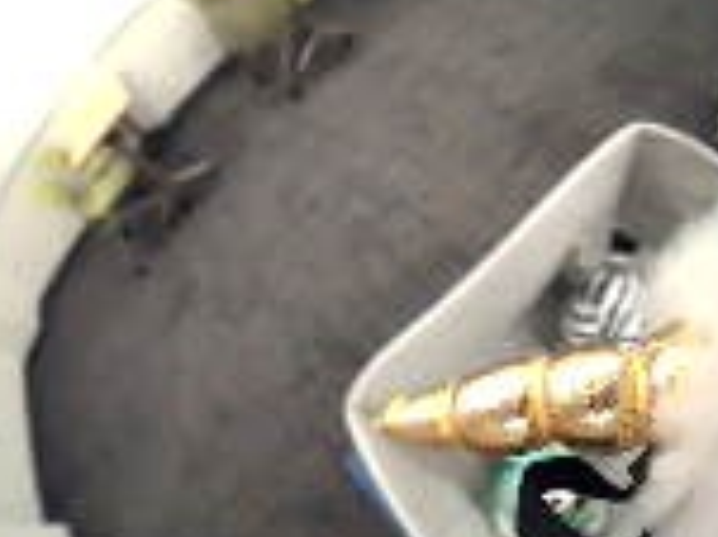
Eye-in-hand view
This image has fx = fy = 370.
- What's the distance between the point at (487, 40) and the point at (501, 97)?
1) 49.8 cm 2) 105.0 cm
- 1
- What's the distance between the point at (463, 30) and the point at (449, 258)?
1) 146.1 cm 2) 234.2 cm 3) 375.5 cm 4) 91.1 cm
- 1
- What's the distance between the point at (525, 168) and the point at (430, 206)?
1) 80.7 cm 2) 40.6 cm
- 2
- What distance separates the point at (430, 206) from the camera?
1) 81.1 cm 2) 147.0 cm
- 2
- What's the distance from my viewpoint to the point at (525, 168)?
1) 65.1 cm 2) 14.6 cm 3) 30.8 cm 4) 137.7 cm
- 4
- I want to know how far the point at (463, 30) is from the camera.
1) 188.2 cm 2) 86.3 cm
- 1
